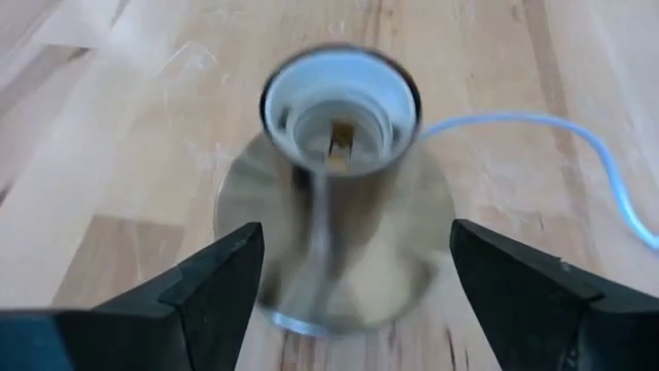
Question: In this picture, how far from the camera is the spot at pixel <593, 169>?
Answer: Close to 167 mm.

Question: In the actual world, the spot at pixel <453, 334> is how far from the spot at pixel <124, 239>?
Answer: 144 mm or so.

Question: Which sits in front relative to the camera, the spot at pixel <124, 239> or the spot at pixel <332, 80>?
Answer: That would be the spot at pixel <332, 80>.

